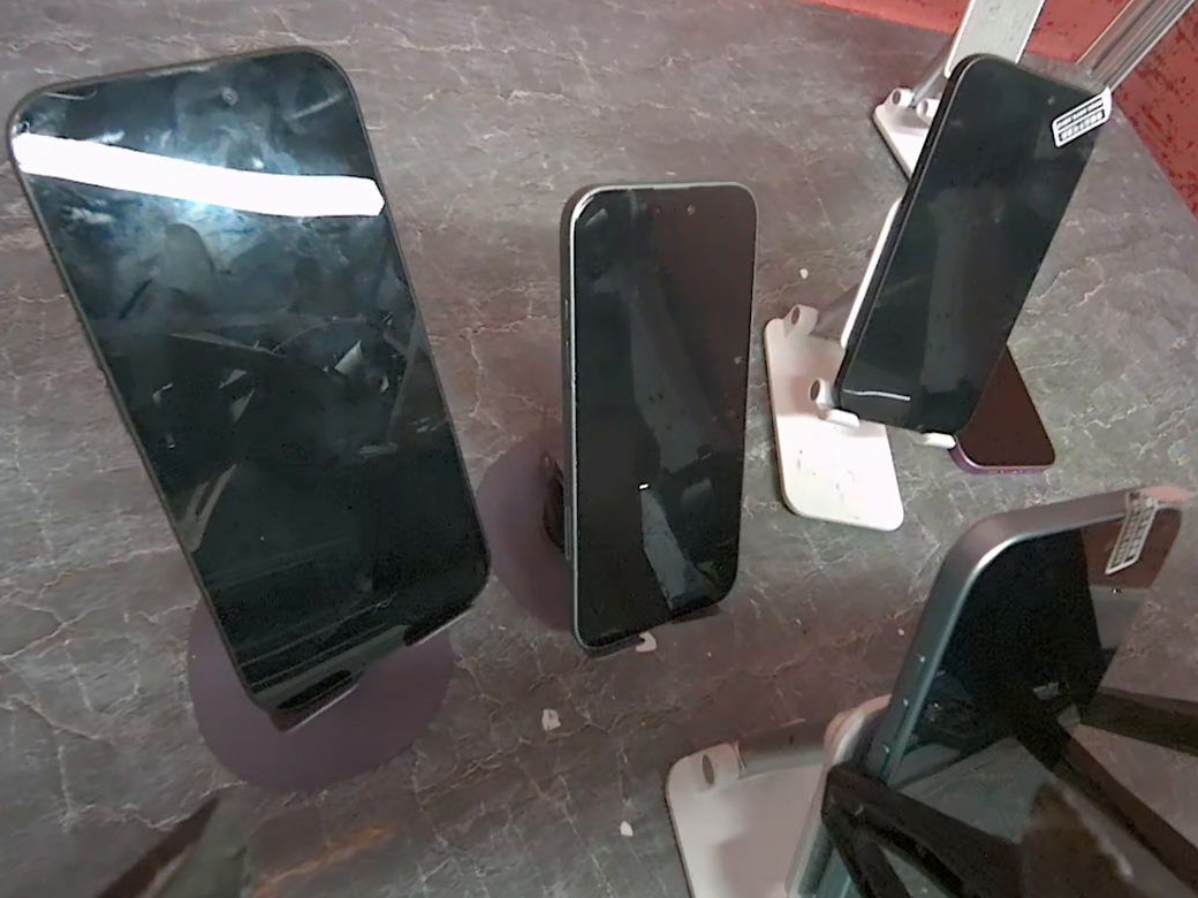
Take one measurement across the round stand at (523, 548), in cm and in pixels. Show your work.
Physical size ~ 6.7 cm
Opposite edges: (516, 444), (528, 612)
Size in the image = sqrt((528 - 516)**2 + (612 - 444)**2) = 168 px
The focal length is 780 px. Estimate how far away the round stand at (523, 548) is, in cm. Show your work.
Depth = focal length * physical size / size in the image = 780 * 6.7 / 168 = 31.1 cm
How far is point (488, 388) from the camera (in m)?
0.347
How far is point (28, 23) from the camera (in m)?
0.364
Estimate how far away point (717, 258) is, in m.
0.253
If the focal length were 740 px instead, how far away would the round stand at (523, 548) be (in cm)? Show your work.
Depth = focal length * physical size / size in the image = 740 * 6.7 / 168 = 29.5 cm
